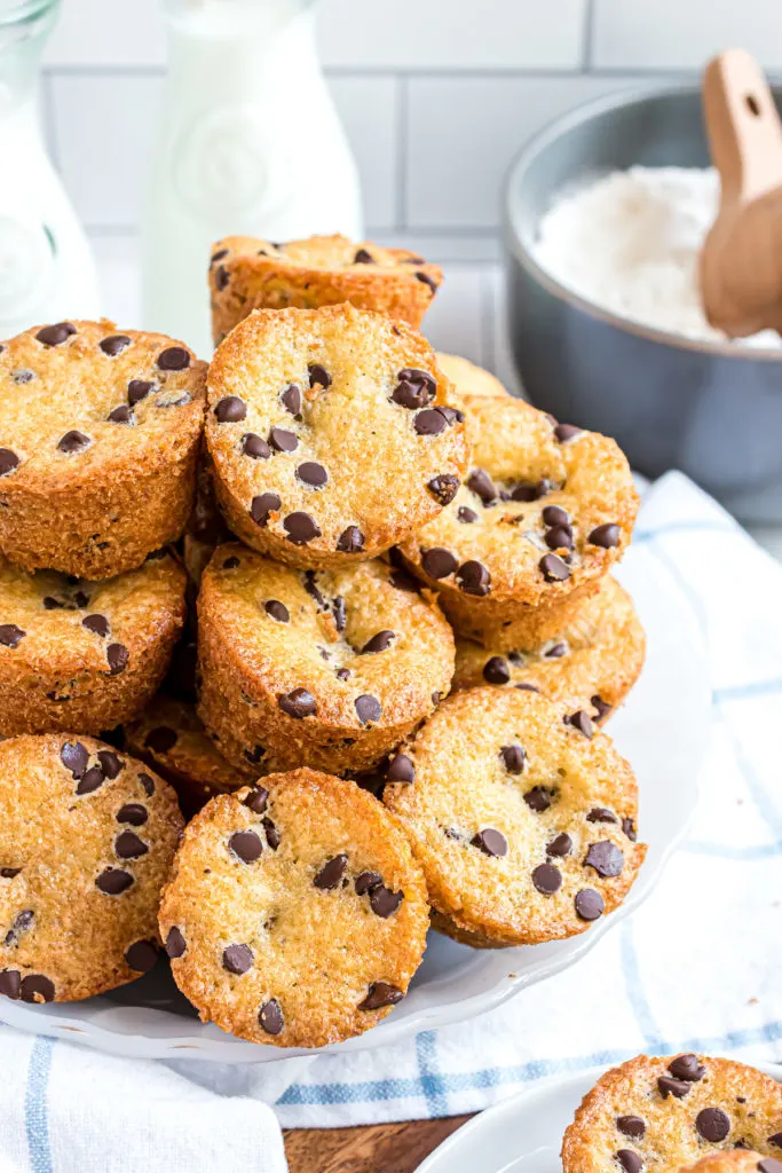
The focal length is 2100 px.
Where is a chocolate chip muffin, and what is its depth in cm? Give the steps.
Location: (294, 911)
Endpoints: (287, 1044), (303, 770)
Apparent span = sqrt((303 - 287)^2 + (1044 - 770)^2) = 274 px
True span ≈ 6.7 cm
Distance = focal length * true span / apparent span = 2100 * 6.7 / 274 = 51.4 cm
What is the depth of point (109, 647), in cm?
52.9
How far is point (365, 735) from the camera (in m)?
0.529
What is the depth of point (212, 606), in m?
0.534
